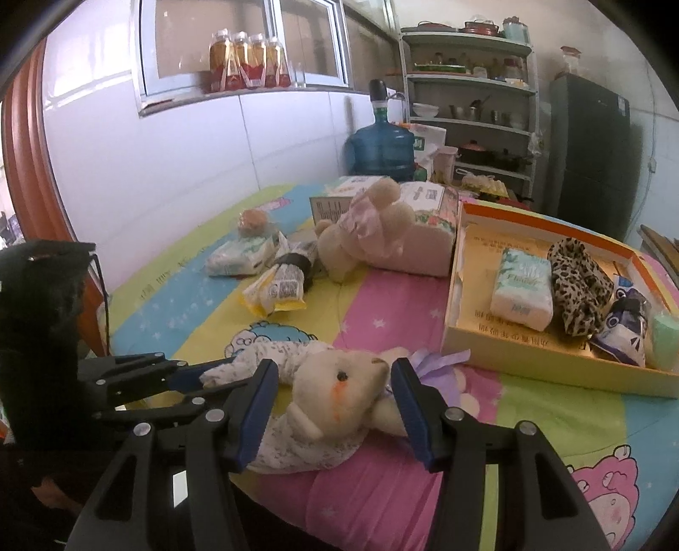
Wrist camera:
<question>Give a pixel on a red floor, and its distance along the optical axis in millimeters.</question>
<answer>I can't find the red floor in this picture.</answer>
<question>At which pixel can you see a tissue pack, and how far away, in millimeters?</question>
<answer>x=523, y=288, 165mm</answer>
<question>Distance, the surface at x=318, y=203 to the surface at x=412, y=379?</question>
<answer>Straight line: 224mm.</answer>
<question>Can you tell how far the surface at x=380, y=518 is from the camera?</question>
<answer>Maybe 95mm.</answer>
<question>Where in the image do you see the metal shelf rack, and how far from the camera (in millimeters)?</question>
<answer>x=472, y=123, 1410mm</answer>
